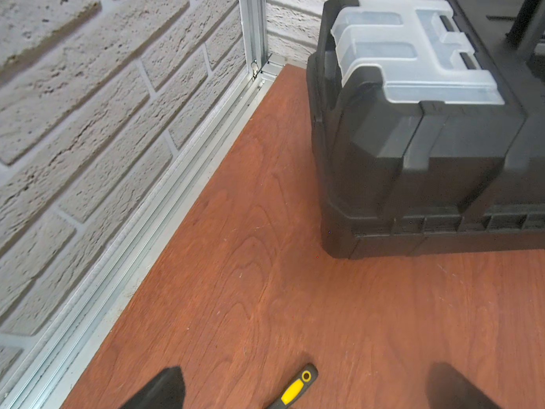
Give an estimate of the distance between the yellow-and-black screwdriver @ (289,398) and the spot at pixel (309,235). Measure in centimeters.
16.3 centimeters
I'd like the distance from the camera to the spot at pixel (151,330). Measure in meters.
0.281 meters
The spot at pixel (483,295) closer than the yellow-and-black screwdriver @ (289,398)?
nope
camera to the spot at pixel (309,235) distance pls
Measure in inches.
12.8 inches
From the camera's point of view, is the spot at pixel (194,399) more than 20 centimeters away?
yep
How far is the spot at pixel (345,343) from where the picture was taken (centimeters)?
25.9 centimeters
